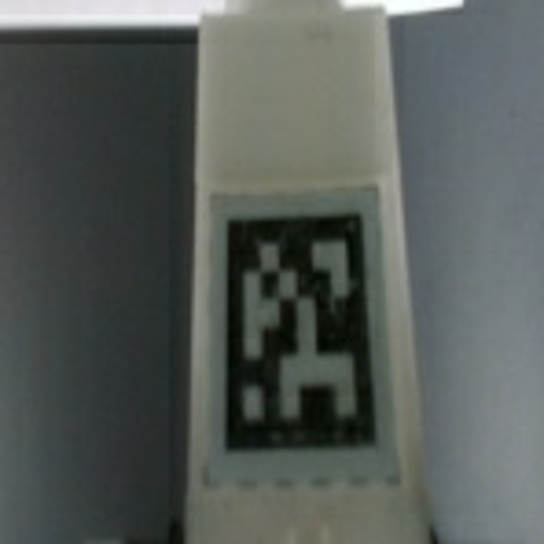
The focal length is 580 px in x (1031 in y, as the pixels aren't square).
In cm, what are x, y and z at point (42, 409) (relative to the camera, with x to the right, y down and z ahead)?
(-12.5, 4.2, 31.5)

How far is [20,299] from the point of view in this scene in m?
0.27

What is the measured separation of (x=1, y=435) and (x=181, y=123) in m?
0.18

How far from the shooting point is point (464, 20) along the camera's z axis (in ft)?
0.68

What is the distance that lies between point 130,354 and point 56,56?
0.354 feet

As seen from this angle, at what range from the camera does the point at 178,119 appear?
224 millimetres

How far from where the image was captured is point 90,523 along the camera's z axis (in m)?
0.38

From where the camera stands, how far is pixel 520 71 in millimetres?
217

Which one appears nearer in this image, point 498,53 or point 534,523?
point 498,53

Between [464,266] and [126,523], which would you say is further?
[126,523]

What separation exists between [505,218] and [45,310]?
21.1 cm

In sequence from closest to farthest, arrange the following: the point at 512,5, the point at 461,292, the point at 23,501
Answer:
the point at 512,5
the point at 461,292
the point at 23,501

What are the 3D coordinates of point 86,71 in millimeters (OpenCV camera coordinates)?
(-68, -41, 213)

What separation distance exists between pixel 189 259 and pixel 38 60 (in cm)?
8.0

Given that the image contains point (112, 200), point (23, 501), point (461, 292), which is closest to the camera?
point (112, 200)

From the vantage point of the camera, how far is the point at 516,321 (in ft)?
0.94

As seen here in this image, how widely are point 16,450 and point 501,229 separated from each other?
0.883ft

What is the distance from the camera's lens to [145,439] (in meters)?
0.33

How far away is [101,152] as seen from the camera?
9.09 inches

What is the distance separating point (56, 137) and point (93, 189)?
20mm

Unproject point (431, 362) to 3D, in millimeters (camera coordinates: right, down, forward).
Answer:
(82, 26, 300)

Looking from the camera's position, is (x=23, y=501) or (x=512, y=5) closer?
(x=512, y=5)

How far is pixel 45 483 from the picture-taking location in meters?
0.35
